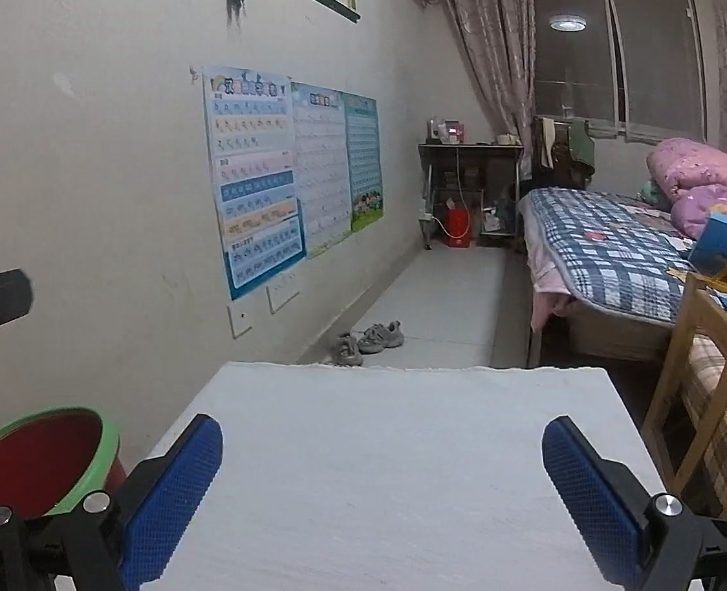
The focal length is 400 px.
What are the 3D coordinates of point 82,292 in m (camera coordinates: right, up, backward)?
(-0.497, 0.010, -0.574)

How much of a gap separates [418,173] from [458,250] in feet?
1.956

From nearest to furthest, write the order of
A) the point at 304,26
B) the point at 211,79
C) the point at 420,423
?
1. the point at 420,423
2. the point at 211,79
3. the point at 304,26

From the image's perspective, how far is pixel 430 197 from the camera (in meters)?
2.747

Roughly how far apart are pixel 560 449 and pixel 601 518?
2.6 centimetres

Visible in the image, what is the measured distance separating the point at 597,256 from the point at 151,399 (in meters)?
1.024

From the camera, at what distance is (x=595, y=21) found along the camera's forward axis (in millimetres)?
2117

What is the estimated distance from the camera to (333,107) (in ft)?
4.559

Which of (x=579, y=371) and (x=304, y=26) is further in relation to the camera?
(x=304, y=26)

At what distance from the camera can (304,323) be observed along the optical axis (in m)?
1.330

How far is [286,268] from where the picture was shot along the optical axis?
120.8 cm

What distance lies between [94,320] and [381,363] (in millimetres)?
993

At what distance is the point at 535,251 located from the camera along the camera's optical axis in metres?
1.119

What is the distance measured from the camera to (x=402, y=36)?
2.098 metres

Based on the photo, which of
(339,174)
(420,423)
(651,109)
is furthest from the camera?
(651,109)

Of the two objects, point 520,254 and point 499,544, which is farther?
point 520,254

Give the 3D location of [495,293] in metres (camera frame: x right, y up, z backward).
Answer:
(0.666, 0.013, -1.940)

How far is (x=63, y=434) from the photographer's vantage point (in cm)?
41.8

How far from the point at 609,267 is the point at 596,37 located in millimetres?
2732

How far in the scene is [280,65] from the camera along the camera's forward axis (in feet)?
3.417

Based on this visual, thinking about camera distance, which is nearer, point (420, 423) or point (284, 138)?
point (420, 423)

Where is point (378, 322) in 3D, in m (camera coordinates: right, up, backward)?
(0.066, -0.115, -1.724)

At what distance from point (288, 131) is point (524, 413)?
1054 mm
